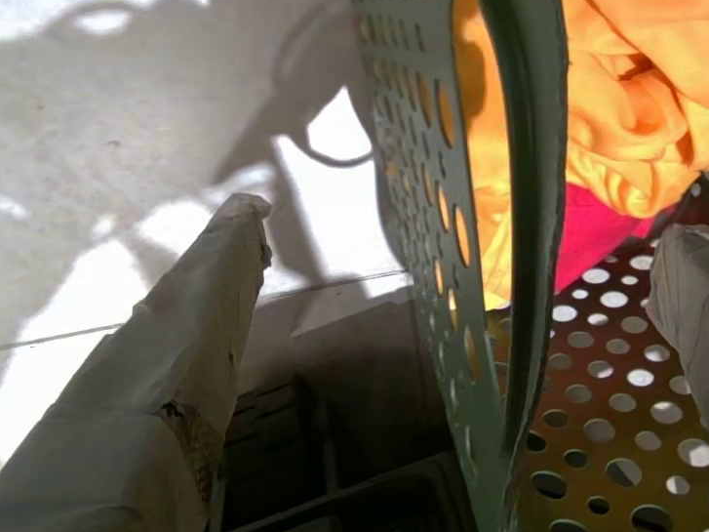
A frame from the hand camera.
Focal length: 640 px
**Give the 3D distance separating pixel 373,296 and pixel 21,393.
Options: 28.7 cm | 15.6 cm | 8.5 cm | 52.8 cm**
28.7 cm

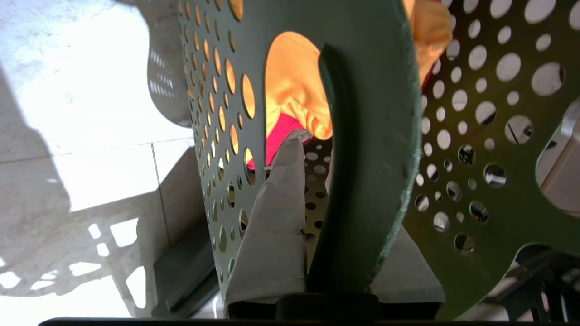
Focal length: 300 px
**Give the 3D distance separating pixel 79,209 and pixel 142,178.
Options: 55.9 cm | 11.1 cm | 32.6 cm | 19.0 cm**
11.1 cm

